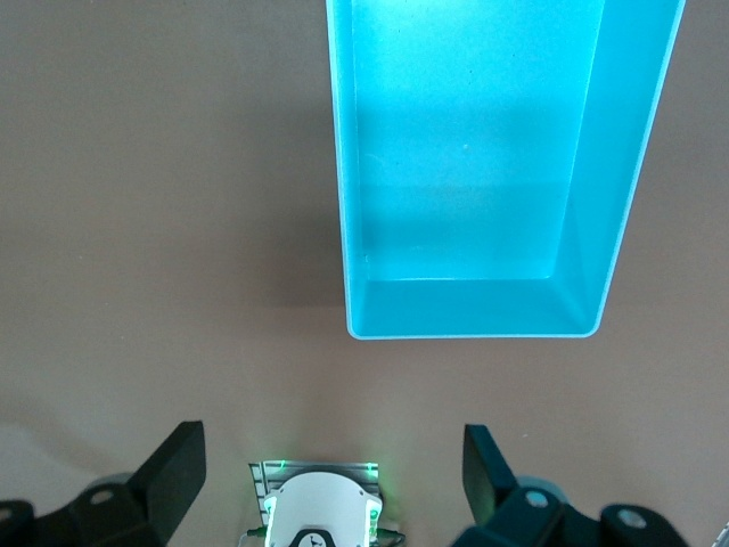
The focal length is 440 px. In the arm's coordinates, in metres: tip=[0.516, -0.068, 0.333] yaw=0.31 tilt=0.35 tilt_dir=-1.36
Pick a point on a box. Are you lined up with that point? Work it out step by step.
Box: at (473, 331)
Spot straight below the gripper: (364, 189)
Error right in the image ≈ 0.107 m
Error up in the image ≈ -0.114 m
Image right, in the arm's axes = (cos(yaw), sin(yaw)) = (cos(0.31), sin(0.31)) = (0.952, 0.305)
Image up, in the arm's axes = (-sin(yaw), cos(yaw)) = (-0.305, 0.952)
Move = error right × image right + error up × image up = 0.107 × (0.952, 0.305) + (-0.114) × (-0.305, 0.952) = (0.137, -0.076) m
Target = tip + move = (0.516, -0.068) + (0.137, -0.076) = (0.653, -0.144) m
Length of the move = √(0.137² + (-0.076)²) = 0.157 m
Lined up (within 0.02 m)? 0.157 ≥ 0.02, so no
